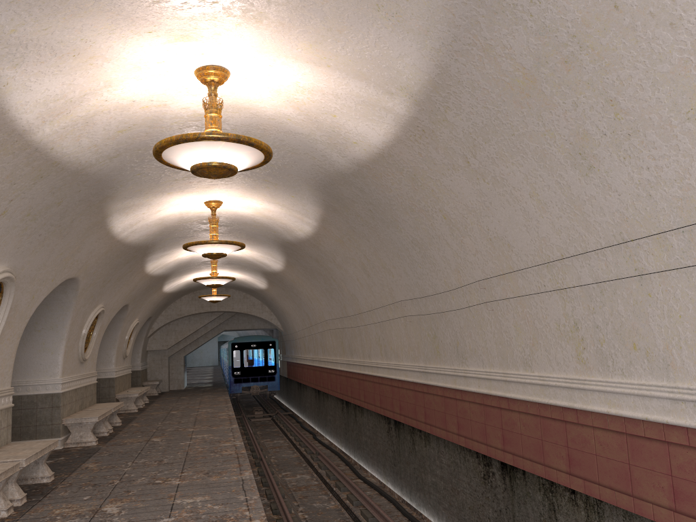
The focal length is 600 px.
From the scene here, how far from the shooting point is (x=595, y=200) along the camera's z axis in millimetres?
4151

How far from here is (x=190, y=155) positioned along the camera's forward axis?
493 cm

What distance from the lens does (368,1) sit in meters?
4.02

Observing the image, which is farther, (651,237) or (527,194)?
(527,194)

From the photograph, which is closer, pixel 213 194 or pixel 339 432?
pixel 213 194

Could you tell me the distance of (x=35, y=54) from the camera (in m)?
4.20

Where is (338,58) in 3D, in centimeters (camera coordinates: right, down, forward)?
(-7, -162, 483)

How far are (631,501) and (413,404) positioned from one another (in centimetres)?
486

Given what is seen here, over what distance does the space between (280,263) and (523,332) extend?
9495 millimetres

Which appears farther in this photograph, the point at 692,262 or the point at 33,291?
the point at 33,291

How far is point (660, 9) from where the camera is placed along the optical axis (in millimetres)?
2912

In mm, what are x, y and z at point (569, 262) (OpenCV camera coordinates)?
(1736, 13, 4730)

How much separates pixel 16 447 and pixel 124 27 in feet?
18.9

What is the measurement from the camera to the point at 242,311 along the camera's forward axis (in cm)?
2398

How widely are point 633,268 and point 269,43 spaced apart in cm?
319

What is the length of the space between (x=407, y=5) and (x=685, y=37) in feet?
5.59

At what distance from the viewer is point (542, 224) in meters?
4.86

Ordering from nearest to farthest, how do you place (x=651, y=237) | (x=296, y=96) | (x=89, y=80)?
(x=651, y=237)
(x=89, y=80)
(x=296, y=96)

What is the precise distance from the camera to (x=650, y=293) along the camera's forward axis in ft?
13.1

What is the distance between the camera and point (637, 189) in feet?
12.4

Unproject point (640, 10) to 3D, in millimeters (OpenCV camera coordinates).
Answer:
(1455, -1245, 2997)

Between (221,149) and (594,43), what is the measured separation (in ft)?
9.37

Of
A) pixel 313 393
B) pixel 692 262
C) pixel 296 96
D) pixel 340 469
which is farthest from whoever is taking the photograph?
pixel 313 393
